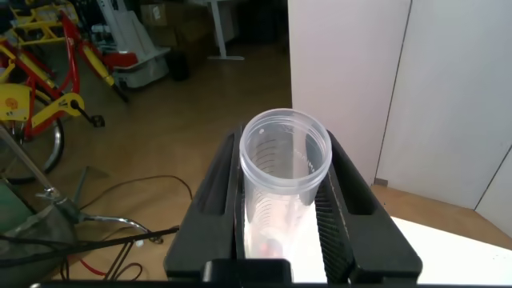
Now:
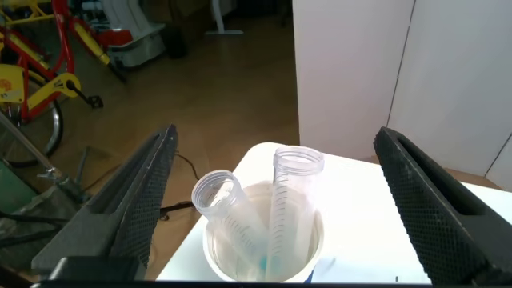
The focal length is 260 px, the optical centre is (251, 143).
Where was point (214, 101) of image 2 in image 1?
[213, 124]
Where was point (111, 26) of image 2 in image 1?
[118, 49]
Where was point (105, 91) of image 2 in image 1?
[107, 111]
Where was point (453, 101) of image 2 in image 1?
[441, 135]
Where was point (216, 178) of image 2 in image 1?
hidden
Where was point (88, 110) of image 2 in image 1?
[90, 129]
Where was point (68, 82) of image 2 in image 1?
[72, 101]
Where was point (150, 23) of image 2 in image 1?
[155, 47]
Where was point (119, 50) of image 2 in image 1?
[124, 72]
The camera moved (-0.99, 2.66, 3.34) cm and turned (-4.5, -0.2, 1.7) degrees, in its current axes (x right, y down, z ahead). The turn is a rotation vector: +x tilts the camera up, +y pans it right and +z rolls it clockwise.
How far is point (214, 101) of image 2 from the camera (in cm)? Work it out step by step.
Match in image 1: (213, 124)
Lens distortion: small
Without the rotation = (213, 124) rotated by (4.5, 0.2, -1.7) degrees = (213, 104)
Shift in y = 104 - 101 = 3 px, too small to triangulate
Depth by eye ≈ 200.2 cm
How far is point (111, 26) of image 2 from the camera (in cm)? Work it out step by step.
Match in image 1: (118, 49)
Lens distortion: small
Without the rotation = (118, 49) rotated by (4.5, 0.2, -1.7) degrees = (112, 30)
Shift in y = 30 - 26 = 4 px, too small to triangulate
Depth by eye ≈ 276.7 cm
